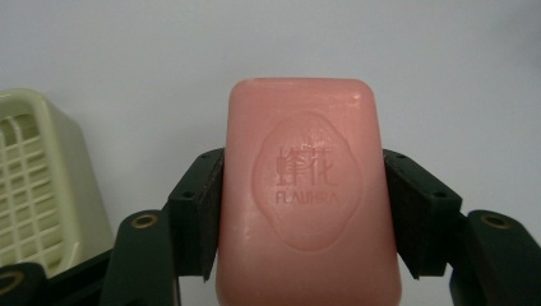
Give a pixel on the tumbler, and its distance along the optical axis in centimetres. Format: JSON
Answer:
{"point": null, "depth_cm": null}
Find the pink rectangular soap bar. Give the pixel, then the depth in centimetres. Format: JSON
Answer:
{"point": [309, 191], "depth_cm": 8}
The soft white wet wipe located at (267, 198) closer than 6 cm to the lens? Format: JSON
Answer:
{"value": null}
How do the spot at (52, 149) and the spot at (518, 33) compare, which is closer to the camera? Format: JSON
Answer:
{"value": "spot at (52, 149)"}
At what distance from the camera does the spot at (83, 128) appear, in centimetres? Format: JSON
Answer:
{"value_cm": 18}
